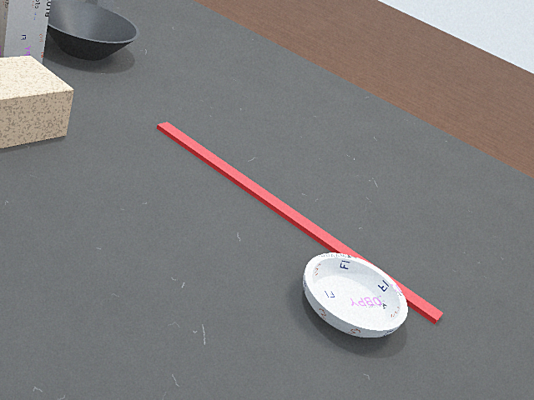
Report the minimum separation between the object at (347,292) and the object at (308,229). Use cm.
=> 1.0
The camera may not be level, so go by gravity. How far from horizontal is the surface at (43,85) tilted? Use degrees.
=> 0
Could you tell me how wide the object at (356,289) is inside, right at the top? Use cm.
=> 6.0
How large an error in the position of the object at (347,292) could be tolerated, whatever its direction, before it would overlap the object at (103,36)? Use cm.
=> 28.5
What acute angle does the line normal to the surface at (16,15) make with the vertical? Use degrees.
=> 90
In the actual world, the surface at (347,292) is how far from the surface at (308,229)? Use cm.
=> 6.6
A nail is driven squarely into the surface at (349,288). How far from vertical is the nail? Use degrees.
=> 0
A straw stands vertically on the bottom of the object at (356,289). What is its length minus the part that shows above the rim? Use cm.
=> 1.2
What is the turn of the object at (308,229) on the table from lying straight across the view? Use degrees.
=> 37
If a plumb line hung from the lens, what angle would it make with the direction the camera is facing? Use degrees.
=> 59
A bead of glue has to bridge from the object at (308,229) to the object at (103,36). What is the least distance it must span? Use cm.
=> 9.7
